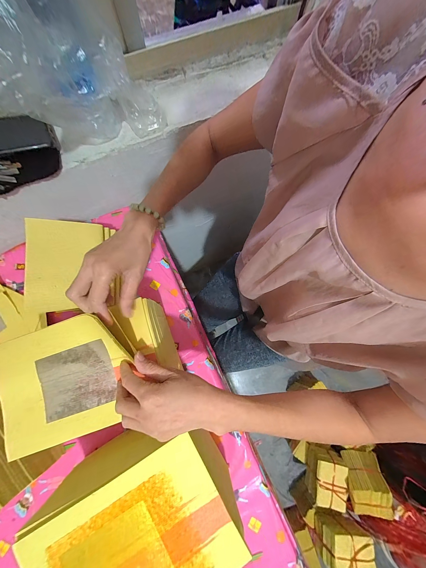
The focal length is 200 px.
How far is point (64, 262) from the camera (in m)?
0.367
